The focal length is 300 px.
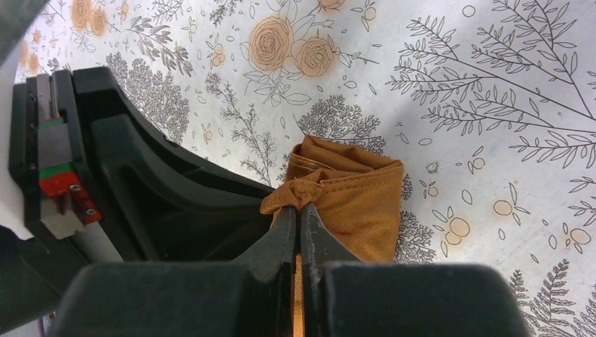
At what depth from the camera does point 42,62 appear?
40.6 centimetres

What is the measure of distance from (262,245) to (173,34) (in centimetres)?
25.9

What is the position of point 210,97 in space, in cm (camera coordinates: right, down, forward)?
(-7.7, -6.4, 25.9)

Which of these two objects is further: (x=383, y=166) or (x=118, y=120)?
(x=383, y=166)

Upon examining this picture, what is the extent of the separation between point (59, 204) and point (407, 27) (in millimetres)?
186

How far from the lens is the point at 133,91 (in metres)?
0.311

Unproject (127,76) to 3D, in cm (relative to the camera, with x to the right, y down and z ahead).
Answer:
(-18.1, -9.9, 31.5)

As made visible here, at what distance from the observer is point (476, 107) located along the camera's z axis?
16.3 centimetres

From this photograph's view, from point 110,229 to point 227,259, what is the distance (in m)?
0.069

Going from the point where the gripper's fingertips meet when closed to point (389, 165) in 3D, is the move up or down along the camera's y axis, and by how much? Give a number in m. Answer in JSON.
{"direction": "up", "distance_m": 0.022}

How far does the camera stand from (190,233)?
0.436ft

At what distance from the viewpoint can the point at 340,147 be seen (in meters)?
0.192

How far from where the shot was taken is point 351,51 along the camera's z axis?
0.195 m

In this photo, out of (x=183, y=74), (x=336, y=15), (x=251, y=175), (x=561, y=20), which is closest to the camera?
(x=561, y=20)

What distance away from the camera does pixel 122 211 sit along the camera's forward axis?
99 mm

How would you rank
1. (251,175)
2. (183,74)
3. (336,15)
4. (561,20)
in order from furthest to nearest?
1. (183,74)
2. (251,175)
3. (336,15)
4. (561,20)

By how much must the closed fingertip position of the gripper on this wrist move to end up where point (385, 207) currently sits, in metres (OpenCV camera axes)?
(0.047, 0.001, 0.015)

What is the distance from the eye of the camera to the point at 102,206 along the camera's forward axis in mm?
93

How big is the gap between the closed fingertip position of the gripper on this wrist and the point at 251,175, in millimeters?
103

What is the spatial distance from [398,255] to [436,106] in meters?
0.093

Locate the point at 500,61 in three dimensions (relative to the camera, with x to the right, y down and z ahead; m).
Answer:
(0.104, -0.058, 0.156)

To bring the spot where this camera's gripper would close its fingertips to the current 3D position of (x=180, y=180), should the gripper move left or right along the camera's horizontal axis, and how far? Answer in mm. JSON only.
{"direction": "left", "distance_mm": 47}

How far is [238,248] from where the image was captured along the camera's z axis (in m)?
0.159

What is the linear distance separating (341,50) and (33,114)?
0.164 m

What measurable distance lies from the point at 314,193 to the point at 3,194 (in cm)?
10.5

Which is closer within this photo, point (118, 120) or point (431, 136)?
point (118, 120)

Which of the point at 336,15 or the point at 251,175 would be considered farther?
the point at 251,175
